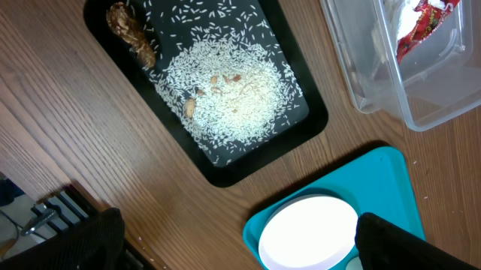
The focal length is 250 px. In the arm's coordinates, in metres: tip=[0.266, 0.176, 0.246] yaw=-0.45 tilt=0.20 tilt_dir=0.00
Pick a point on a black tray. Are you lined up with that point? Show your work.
Black tray: at (222, 176)
Where the gripper would land: (207, 93)
Gap right in the picture ~ 0.018 m
Gap up in the picture ~ -0.126 m
Picture right, in the arm's axes = (cos(yaw), sin(yaw)) = (cos(-0.45), sin(-0.45)) = (0.900, -0.435)
Picture up, in the arm's axes = (-sin(yaw), cos(yaw)) = (0.435, 0.900)
Move = gap right * picture right + gap up * picture up = 0.018 * (0.900, -0.435) + (-0.126) * (0.435, 0.900) = (-0.039, -0.121) m
New position = tip + move = (0.266, 0.176) + (-0.039, -0.121) = (0.227, 0.055) m
Length of the move = sqrt((-0.039)**2 + (-0.121)**2) = 0.127 m
Lined up (within 0.02 m)? 0.127 >= 0.02, so no
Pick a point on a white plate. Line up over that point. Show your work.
White plate: at (308, 235)
Where the gripper would land: (207, 93)
Gap right in the picture ~ 0.174 m
Gap up in the picture ~ -0.269 m
Picture right, in the arm's axes = (cos(yaw), sin(yaw)) = (cos(-0.45), sin(-0.45)) = (0.900, -0.435)
Picture up, in the arm's axes = (-sin(yaw), cos(yaw)) = (0.435, 0.900)
Move = gap right * picture right + gap up * picture up = 0.174 * (0.900, -0.435) + (-0.269) * (0.435, 0.900) = (0.040, -0.318) m
New position = tip + move = (0.266, 0.176) + (0.040, -0.318) = (0.306, -0.142) m
Length of the move = sqrt(0.040**2 + (-0.318)**2) = 0.321 m
Lined up to begin with (within 0.02 m)? 0.321 >= 0.02, so no
